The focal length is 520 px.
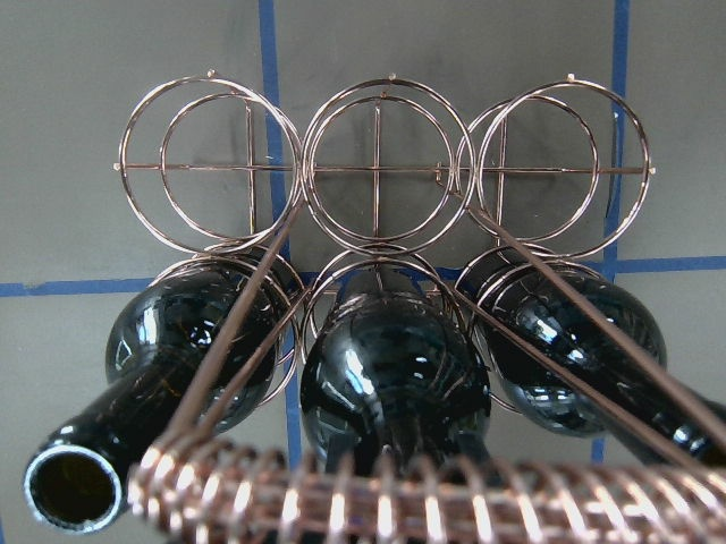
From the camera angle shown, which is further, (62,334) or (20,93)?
(62,334)

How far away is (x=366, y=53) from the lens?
35.2 centimetres

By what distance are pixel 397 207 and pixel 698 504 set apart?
317 millimetres

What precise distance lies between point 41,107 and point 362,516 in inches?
15.38

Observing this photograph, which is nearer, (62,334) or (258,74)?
(258,74)

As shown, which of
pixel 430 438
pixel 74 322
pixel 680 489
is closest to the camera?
pixel 680 489

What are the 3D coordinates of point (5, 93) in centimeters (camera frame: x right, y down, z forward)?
(-24.8, -11.9, 35.3)

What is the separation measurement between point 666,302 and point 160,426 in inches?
14.58

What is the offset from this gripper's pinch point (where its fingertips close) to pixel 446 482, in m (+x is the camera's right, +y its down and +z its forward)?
(0.002, -0.023, -0.069)

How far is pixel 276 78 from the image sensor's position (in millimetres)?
354

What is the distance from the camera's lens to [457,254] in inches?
14.93

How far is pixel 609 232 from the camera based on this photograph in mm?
379

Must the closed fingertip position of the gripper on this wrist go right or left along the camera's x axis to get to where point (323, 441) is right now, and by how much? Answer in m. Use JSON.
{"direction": "left", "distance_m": 0.027}

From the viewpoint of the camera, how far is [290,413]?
1.322 ft

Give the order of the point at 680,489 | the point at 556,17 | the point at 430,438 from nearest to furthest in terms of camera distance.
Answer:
the point at 680,489, the point at 430,438, the point at 556,17

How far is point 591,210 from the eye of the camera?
1.231ft

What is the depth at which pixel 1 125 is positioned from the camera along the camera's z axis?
35.7cm

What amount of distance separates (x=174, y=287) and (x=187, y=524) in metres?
0.177

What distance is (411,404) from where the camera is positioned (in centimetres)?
16.0

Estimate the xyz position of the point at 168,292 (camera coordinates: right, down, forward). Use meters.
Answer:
(-0.086, 0.010, 0.224)

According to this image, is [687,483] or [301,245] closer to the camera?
[687,483]

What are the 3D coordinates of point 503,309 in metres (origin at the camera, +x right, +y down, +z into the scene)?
(0.064, 0.020, 0.252)

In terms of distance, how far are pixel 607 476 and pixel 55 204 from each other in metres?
0.400

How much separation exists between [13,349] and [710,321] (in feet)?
1.722

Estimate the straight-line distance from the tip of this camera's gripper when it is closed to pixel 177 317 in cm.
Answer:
11.2

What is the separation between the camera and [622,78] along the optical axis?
358 mm

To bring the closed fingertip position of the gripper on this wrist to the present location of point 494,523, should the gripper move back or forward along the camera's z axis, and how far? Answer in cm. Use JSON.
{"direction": "back", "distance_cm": 9.0}
